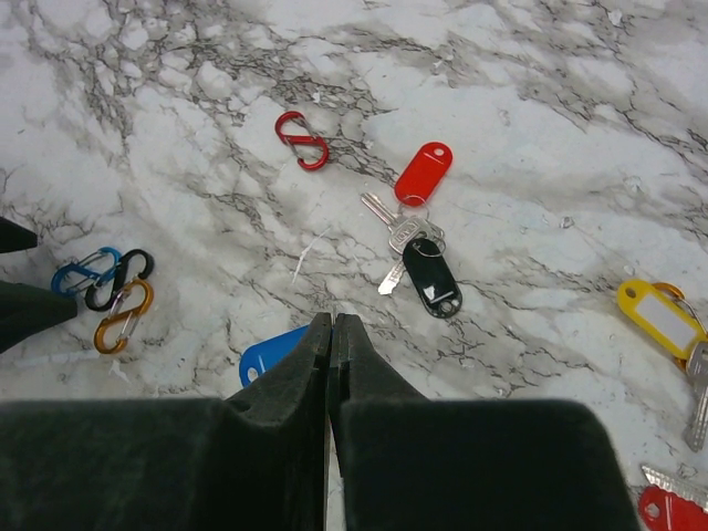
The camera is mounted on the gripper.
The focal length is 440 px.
Looking at the red-headed key at (x=423, y=174), how wide is it? [centimeters]
2.3 centimetres

the red-headed key at (x=423, y=174) or the yellow key at (x=660, y=315) nearer to camera
A. the red-headed key
B. the yellow key
B. the yellow key

What's the depth to the black-headed key at (x=431, y=277)?
A. 13.1 centimetres
B. 25.0 centimetres
C. 6.8 centimetres
B. 25.0 centimetres

